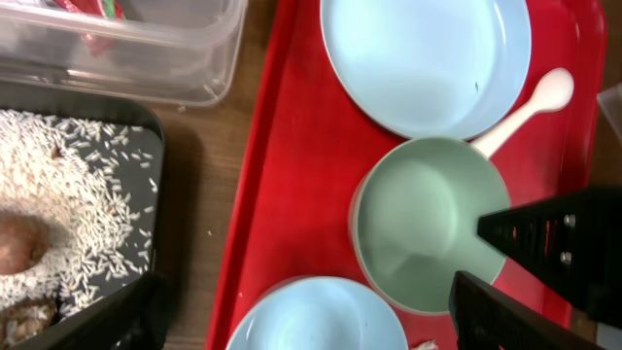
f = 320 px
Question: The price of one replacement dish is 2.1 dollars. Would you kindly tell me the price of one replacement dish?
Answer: 2.1 dollars

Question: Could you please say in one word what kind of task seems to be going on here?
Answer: Tidying

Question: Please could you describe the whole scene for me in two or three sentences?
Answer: A red tray on a wooden surface holds two pale blue dishes, a pale green one and a white utensil. To the left are a black tray with scattered rice-like grains and brown lumps, and a clear plastic container. Dark gripper parts are visible along the lower and right edges.

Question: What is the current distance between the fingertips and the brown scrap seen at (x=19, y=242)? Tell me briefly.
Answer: Roughly 17.6 centimetres.

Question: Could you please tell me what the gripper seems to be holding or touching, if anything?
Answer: Apparently the rim of the green dish

